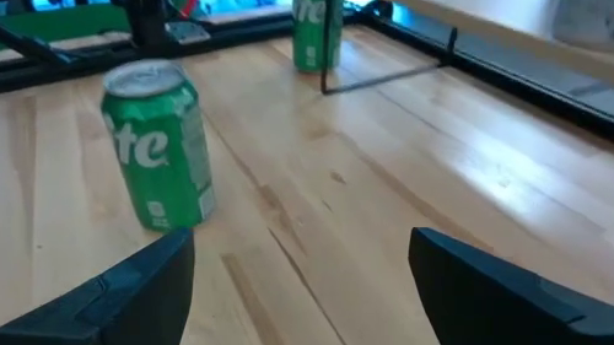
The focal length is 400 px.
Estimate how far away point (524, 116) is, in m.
0.447
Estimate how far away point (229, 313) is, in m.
0.261
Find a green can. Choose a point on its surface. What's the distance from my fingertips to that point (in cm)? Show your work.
Where the fingertips would meet: pixel (314, 249), depth ≈ 10.9 cm
Green can: pixel (150, 98), depth ≈ 24.9 cm
Ahead = object depth - fingertip depth = 24.9 - 10.9 = 14.0 cm
Right of the fingertips ≈ -8.9 cm
Down from the fingertips ≈ -7.0 cm
Distance = sqrt(ahead^2 + right^2 + down^2) = sqrt(14.0^2 + (-8.9)^2 + (-7.0)^2) = 18.0 cm
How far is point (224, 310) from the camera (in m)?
0.263
